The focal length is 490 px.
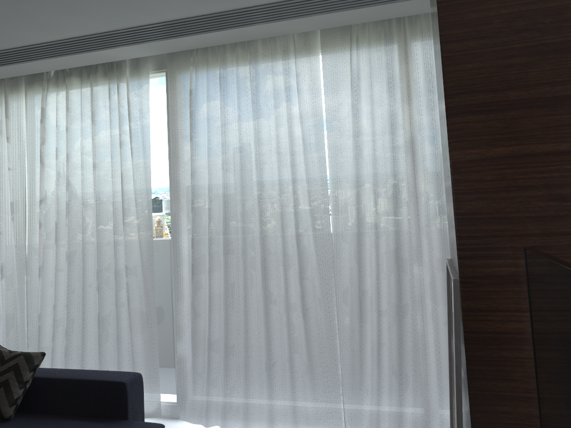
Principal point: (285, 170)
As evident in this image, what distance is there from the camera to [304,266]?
3110mm

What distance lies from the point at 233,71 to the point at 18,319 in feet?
8.34

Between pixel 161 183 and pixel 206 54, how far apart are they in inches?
39.0

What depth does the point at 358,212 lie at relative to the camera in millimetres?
3005

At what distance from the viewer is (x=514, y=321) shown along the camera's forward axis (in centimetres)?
126

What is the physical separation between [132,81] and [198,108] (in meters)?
0.64

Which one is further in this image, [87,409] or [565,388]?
[87,409]

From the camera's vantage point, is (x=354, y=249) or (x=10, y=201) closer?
(x=354, y=249)

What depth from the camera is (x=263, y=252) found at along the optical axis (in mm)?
3174

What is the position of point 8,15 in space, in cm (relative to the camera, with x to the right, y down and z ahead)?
(-152, -85, 269)

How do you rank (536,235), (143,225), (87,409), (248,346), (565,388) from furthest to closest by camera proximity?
(143,225)
(248,346)
(87,409)
(536,235)
(565,388)

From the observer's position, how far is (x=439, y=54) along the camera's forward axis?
143 cm

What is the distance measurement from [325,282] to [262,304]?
0.45 metres

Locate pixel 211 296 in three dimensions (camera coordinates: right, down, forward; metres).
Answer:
(-0.50, 0.85, 3.29)

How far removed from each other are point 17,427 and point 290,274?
171cm

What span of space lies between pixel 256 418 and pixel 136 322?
106 cm

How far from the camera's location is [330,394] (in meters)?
3.04

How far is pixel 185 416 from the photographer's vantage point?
330cm

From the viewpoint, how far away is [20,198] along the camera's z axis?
3842 millimetres

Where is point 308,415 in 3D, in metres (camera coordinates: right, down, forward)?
(0.15, 1.54, 3.09)

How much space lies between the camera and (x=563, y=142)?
1258 mm

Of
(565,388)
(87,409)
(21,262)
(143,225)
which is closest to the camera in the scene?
(565,388)

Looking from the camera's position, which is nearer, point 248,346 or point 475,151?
point 475,151
